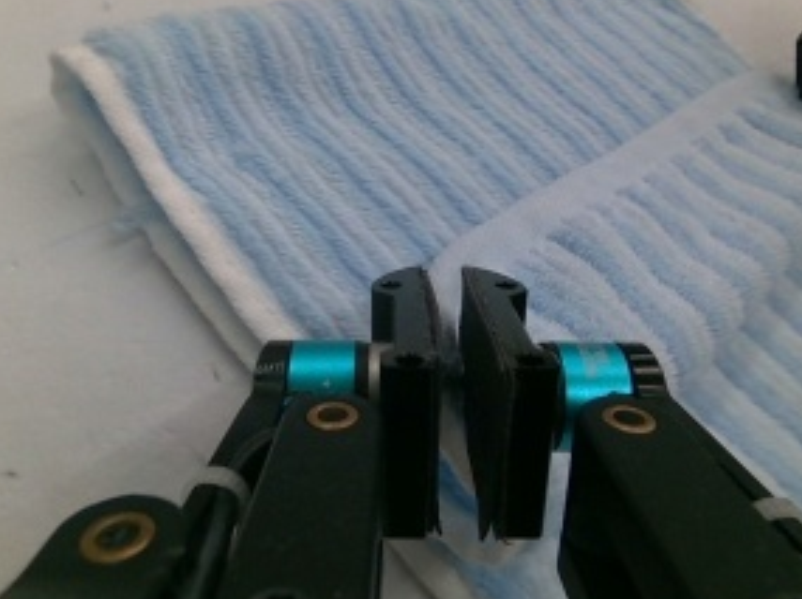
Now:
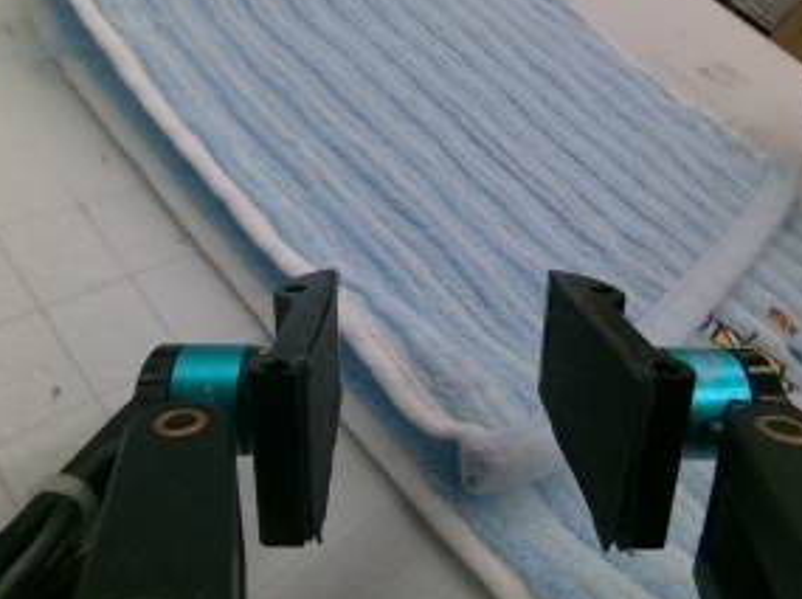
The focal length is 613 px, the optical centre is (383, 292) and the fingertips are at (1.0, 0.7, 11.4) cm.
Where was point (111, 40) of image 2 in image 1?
[173, 194]
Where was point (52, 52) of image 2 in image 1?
[136, 221]
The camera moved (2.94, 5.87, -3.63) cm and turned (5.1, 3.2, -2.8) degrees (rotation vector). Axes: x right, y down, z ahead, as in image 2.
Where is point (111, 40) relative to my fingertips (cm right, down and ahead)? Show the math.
In image 1: (173, 194)
Lens distortion: small
Without the rotation = (173, 194) rotated by (-5.1, -3.2, 2.8) degrees = (140, 237)
Parallax in y = 237 - 40 = 197 px
Pixels from centre = 237 - 292 = -55 px
Depth = (focal length × move down - pixels from centre × move ahead) / parallax = (613 × 5.87 - (-55) × (-3.63)) / 197 = (3598.31 - 199.65) / 197 = 3398.66 / 197 = 17.3 cm
Right of the camera = (x - centre x) × depth / focal length = (111 - 383) × 17.3 / 613 = -7.7 cm
Down from the camera = (y - centre y) × depth / focal length = (40 - 292) × 17.3 / 613 = -7.1 cm
From the fingertips = (right, down, depth) - fingertips = (-7.7, -7.1, 17.3) - (1.0, 0.7, 11.4) = (-8.7, -7.8, 5.9) cm
Would the fingertips close on that exact spot? no
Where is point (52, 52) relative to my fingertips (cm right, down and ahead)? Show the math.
In image 1: (136, 221)
Lens distortion: small
Without the rotation = (136, 221) rotated by (-5.1, -3.2, 2.8) degrees = (100, 262)
Parallax in y = 262 - 52 = 210 px
Pixels from centre = 262 - 292 = -30 px
Depth = (focal length × move down - pixels from centre × move ahead) / parallax = (613 × 5.87 - (-30) × (-3.63)) / 210 = (3598.31 - 108.9) / 210 = 3489.41 / 210 = 16.6 cm
Right of the camera ≈ -9.1 cm
Down from the camera ≈ -6.6 cm
From the fingertips = (right, down, depth) - fingertips = (-9.1, -6.6, 16.6) - (1.0, 0.7, 11.4) = (-10.1, -7.3, 5.2) cm
Would the fingertips close on that exact spot? no
